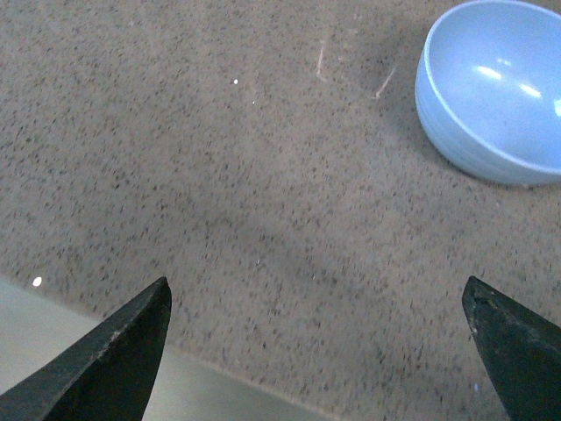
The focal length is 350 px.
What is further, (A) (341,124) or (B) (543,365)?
(A) (341,124)

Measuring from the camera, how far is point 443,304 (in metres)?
0.213

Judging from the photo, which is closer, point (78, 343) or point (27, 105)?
point (78, 343)

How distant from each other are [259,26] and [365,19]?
0.095 metres

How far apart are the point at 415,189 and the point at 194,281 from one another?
16.0 centimetres

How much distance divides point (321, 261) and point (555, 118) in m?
0.213

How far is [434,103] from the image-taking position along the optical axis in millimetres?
206

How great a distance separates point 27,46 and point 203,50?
0.129 meters

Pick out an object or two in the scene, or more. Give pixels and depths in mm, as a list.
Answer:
- blue bowl (495, 88): 274 mm

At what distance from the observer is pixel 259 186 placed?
23.1cm

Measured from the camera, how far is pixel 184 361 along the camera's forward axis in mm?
189

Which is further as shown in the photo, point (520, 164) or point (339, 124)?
point (339, 124)

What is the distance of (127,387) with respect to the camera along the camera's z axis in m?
0.077

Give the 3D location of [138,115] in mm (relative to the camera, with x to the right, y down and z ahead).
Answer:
(-100, -70, 244)

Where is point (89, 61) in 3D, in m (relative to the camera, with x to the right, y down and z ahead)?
(-0.142, -0.114, 0.258)

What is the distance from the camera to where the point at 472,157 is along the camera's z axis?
21.5 cm

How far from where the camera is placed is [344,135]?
253mm

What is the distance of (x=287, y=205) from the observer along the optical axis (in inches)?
8.98
